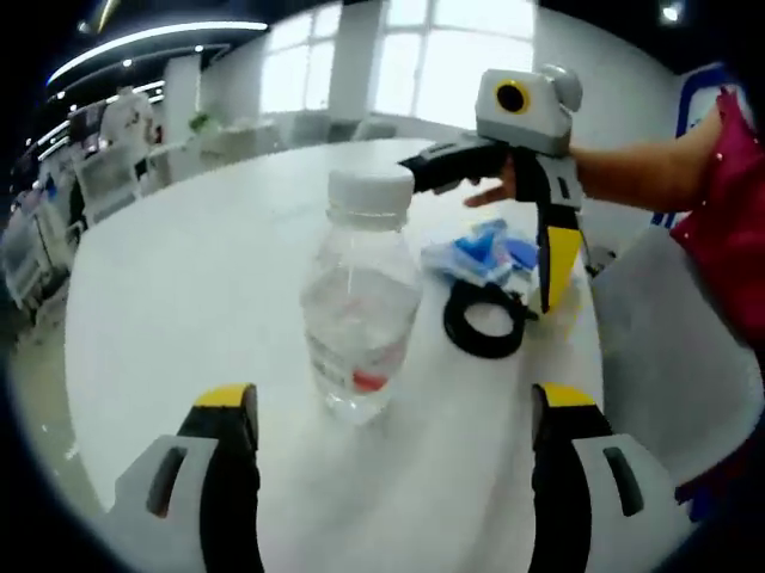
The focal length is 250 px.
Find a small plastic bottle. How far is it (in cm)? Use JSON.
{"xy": [362, 293], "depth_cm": 9.6}
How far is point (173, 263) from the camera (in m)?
0.287
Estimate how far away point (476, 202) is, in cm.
25.9
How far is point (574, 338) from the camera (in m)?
0.274
